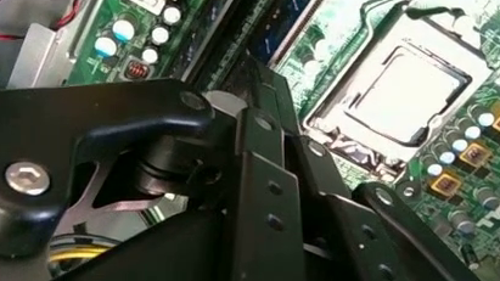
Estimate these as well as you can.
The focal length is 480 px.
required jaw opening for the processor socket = 0.064 m
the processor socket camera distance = 0.190 m
